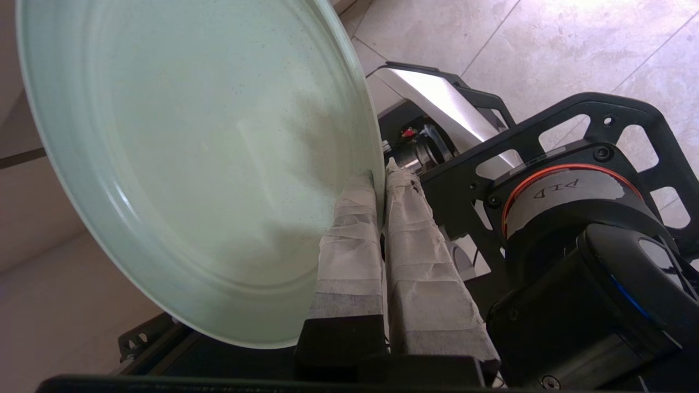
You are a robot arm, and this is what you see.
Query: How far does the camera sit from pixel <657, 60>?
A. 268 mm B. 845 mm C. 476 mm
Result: B. 845 mm
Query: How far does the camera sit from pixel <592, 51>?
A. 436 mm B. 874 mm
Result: B. 874 mm
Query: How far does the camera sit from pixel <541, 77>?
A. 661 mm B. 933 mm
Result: B. 933 mm
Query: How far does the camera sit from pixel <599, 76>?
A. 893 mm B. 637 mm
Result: A. 893 mm
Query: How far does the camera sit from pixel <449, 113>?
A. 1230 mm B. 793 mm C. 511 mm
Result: B. 793 mm
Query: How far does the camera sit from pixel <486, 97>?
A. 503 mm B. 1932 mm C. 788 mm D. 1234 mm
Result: C. 788 mm
